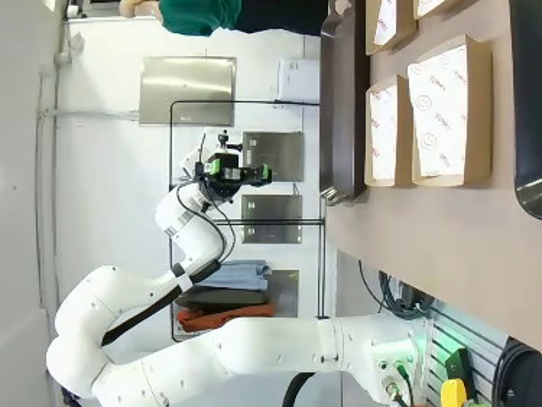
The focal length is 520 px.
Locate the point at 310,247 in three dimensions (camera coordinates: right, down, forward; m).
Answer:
(0.329, 0.371, 4.416)

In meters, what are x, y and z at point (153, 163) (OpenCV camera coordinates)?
(-0.990, -0.348, 4.374)

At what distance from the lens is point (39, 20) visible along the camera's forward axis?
380.4cm

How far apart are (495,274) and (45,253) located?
419.6 cm

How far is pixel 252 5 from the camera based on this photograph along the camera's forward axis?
2828 millimetres

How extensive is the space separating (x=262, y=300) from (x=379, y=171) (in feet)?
11.936

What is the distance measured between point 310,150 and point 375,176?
3679 millimetres

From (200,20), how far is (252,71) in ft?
5.117

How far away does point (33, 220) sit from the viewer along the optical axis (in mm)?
3896

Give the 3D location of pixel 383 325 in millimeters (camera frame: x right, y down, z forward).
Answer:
(218, 235, 980)

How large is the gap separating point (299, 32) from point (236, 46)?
55.81 inches

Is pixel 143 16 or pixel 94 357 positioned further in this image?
pixel 143 16

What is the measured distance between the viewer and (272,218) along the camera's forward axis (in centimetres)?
441.0

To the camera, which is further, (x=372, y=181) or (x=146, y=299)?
(x=146, y=299)

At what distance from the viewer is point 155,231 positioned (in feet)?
14.356

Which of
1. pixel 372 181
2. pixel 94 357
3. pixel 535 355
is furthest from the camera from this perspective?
pixel 94 357

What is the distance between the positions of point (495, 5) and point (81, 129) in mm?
4338

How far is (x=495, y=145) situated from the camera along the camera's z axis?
0.450 metres

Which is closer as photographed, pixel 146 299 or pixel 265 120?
pixel 146 299

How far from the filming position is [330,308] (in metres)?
4.417

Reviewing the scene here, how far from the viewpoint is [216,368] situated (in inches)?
36.98

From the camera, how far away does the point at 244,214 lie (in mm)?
4404

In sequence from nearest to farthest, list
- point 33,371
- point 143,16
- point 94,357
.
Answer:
point 94,357
point 143,16
point 33,371
